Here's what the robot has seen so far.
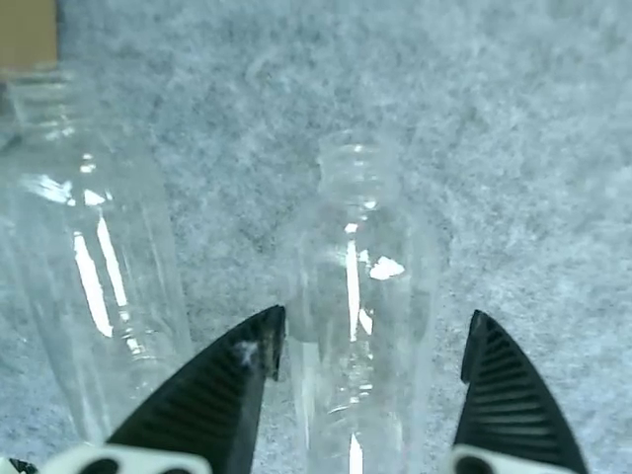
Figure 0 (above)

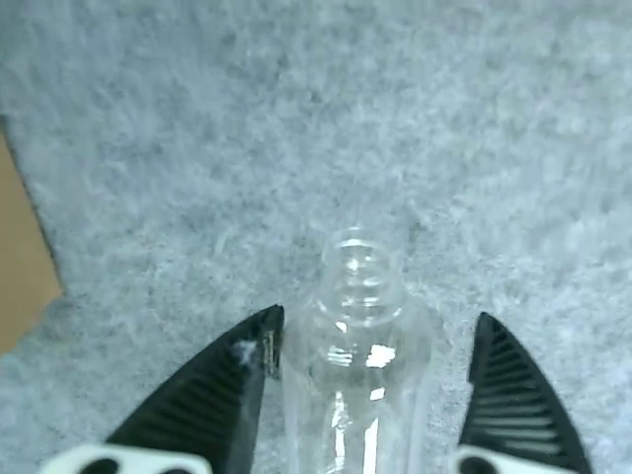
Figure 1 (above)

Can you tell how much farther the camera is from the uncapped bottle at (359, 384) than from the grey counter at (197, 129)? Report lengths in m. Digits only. 0.027
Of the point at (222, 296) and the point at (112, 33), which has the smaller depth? point at (112, 33)
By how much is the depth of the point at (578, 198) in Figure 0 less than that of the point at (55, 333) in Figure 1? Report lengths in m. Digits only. 0.028
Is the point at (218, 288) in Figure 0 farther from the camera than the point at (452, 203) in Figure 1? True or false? True.
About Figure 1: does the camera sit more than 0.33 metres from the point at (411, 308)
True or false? False.
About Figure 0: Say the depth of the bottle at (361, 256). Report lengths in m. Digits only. 0.132
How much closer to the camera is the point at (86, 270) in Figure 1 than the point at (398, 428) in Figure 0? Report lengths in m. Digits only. 0.028
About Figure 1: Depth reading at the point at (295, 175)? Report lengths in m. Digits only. 0.120
